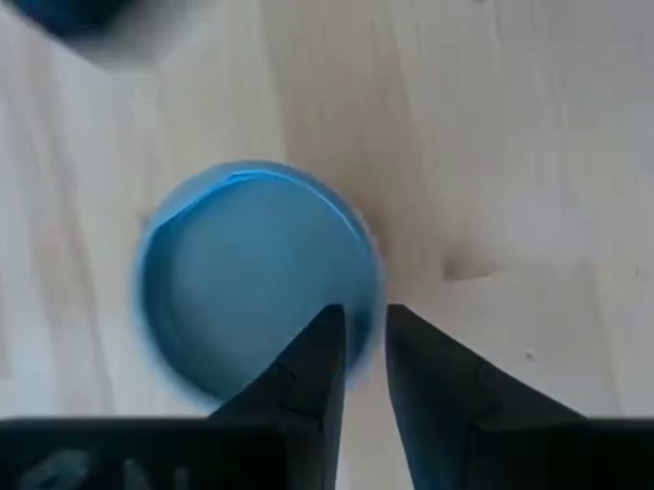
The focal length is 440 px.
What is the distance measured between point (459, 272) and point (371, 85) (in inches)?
2.90

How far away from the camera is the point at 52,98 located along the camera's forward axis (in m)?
0.18

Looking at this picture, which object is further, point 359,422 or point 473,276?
point 473,276

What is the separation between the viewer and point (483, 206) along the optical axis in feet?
0.49

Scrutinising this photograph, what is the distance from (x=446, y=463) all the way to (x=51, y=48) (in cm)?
21.5

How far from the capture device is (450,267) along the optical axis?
0.503ft

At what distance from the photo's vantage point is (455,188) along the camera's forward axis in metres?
0.15

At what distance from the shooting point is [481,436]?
0.05 m

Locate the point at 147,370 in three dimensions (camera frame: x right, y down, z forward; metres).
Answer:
(-0.073, 0.051, 0.179)

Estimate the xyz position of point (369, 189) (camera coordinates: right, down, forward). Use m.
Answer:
(0.015, -0.020, 0.158)

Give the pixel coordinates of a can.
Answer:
(258, 278)

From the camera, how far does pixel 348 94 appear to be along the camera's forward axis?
0.16m

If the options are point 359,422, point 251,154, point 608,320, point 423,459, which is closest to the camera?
point 359,422

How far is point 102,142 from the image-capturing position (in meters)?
0.18

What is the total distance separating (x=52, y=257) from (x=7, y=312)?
0.03 metres

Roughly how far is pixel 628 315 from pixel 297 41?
14.8 cm

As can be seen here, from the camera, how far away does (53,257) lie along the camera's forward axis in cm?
18.7

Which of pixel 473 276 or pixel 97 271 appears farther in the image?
pixel 97 271
